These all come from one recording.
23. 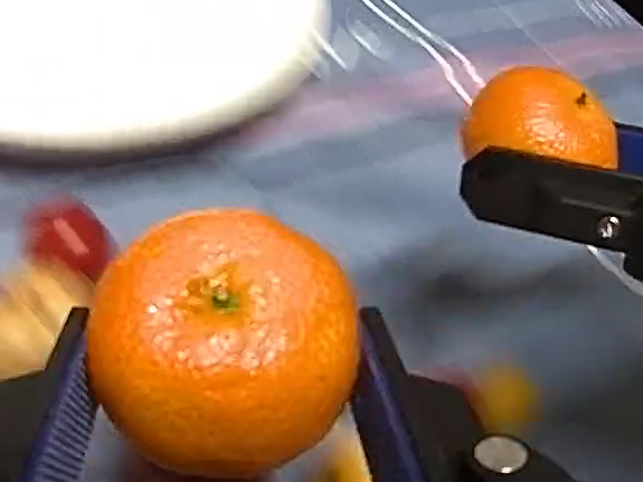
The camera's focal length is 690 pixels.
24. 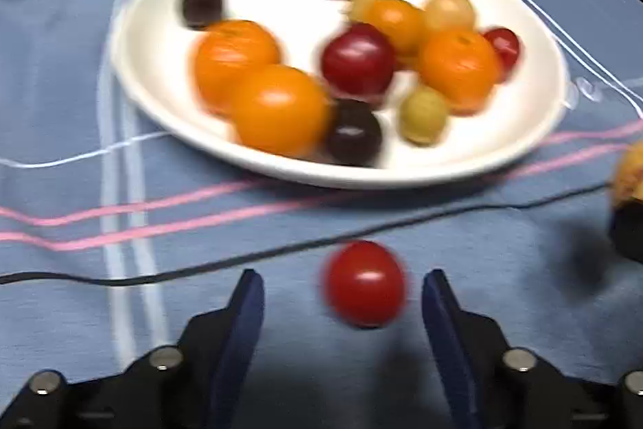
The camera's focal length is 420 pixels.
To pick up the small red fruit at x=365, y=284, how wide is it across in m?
0.028 metres
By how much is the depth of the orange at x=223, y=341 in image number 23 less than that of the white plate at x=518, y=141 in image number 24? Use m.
0.069 metres
